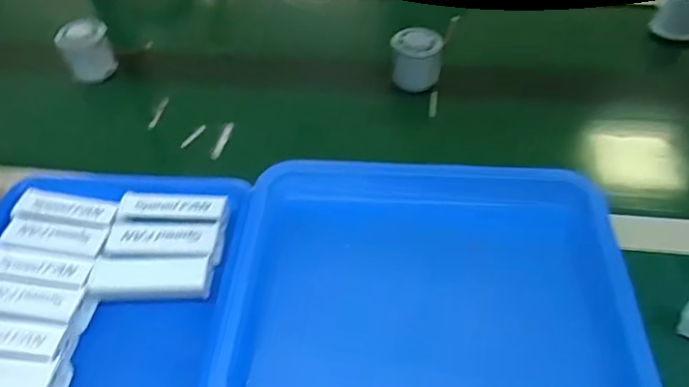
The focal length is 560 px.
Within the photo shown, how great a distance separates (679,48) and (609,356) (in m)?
0.526

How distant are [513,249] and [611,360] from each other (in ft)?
0.382

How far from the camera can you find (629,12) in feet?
2.690

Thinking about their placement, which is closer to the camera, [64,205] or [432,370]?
[432,370]

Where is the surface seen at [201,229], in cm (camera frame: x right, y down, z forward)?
(-13.4, 3.4, 52.4)

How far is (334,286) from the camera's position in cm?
50.6

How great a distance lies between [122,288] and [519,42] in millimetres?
692

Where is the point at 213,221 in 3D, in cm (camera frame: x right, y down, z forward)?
(-12.4, 2.6, 53.1)

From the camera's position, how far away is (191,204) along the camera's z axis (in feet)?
1.784

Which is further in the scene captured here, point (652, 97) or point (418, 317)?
point (652, 97)

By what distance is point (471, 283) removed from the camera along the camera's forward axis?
19.45 inches

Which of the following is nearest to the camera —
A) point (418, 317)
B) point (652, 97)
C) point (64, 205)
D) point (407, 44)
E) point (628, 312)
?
point (628, 312)

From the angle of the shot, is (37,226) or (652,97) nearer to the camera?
(37,226)

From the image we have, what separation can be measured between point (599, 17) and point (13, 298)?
838mm

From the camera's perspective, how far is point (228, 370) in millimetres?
431

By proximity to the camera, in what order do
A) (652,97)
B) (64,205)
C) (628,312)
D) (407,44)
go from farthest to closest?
(652,97), (407,44), (64,205), (628,312)

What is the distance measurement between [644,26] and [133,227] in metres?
0.738

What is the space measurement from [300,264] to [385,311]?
87 millimetres

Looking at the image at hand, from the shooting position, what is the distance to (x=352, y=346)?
485mm

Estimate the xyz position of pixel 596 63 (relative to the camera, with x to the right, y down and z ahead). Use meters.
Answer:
(0.371, -0.192, 0.824)

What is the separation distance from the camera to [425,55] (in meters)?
0.662

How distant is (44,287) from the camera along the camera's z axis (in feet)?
1.598

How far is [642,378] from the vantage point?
409 mm
